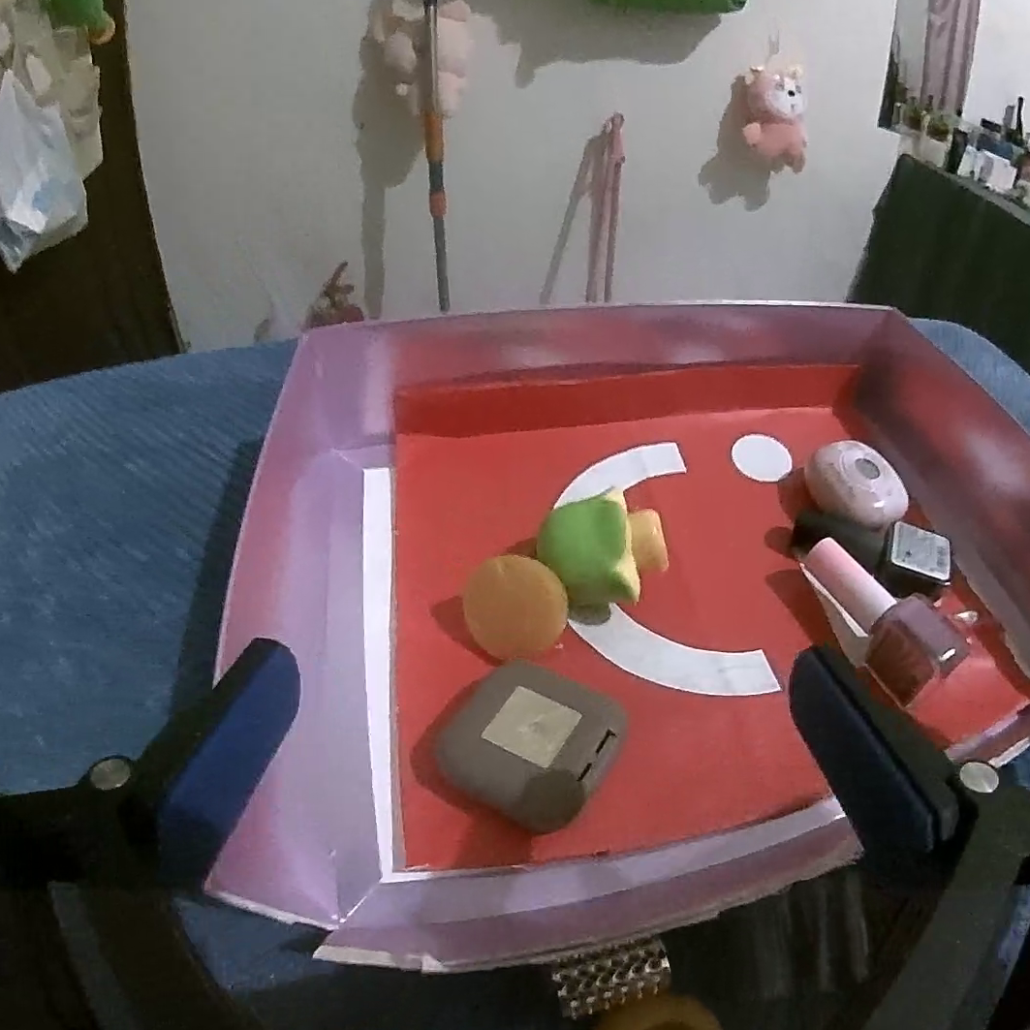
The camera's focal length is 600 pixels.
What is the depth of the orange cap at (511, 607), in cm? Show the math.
Real size ≈ 3.7 cm
Opposite edges: (462, 613), (567, 601)
Apparent size = √((567 − 462)² + (613 − 601)²) = 106 px
Depth = focal length × real size ÷ apparent size = 600 × 3.7 ÷ 106 = 20.9 cm
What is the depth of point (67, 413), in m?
0.31
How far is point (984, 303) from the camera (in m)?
1.01
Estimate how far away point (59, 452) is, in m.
0.28
